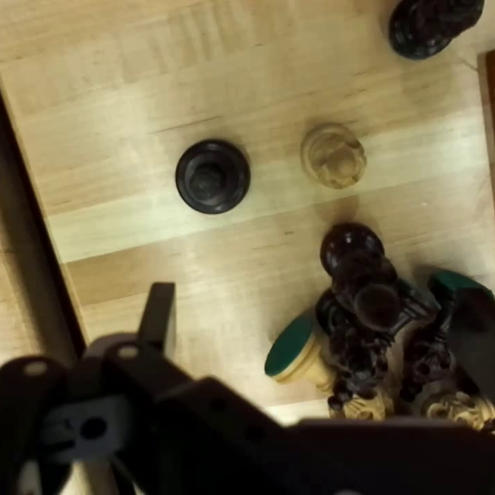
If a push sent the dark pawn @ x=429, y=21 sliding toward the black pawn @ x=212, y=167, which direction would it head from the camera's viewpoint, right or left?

left

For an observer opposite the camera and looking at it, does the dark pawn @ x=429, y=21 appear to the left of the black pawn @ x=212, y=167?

yes

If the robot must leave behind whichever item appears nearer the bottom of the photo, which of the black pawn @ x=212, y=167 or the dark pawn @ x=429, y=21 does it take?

the dark pawn

